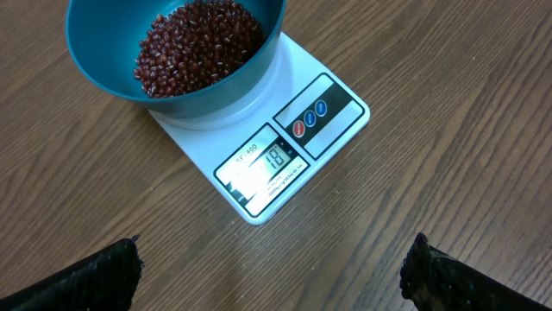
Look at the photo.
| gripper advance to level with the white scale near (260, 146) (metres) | 0.159 |
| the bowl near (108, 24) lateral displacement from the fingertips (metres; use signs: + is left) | 0.145 |
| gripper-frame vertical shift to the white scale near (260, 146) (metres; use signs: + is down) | 0.031 |
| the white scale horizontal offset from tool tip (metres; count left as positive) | 0.015 |
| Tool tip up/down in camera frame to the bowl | up |
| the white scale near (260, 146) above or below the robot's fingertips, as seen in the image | above |
